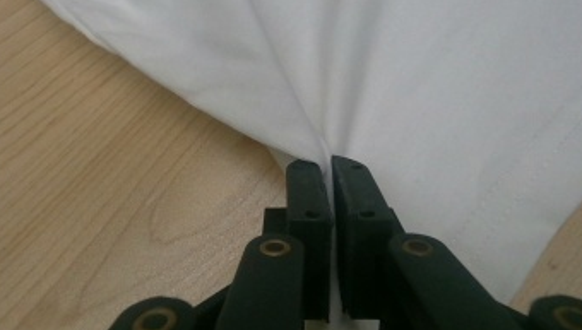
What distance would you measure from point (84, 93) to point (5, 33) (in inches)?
1.81

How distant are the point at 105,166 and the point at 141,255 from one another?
0.033m

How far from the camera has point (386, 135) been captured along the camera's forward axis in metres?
0.105

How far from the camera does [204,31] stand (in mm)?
122

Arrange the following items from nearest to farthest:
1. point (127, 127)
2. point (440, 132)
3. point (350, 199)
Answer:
point (350, 199)
point (440, 132)
point (127, 127)

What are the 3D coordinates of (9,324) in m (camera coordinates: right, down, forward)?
(-0.081, 0.046, 0.104)

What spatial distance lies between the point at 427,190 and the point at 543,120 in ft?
0.189

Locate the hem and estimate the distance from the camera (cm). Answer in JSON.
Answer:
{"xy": [326, 146], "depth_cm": 10.4}

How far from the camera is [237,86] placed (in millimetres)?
112

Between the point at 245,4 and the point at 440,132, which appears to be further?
the point at 245,4

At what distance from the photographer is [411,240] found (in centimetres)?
7.3

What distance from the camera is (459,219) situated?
112 mm

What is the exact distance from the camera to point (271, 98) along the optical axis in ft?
0.361

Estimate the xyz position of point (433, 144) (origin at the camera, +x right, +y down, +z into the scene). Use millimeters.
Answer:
(39, -6, 103)

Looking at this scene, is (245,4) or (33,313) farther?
(245,4)

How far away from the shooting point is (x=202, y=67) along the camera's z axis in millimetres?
115

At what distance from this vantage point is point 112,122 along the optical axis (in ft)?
0.415

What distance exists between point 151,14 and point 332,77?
0.215 ft
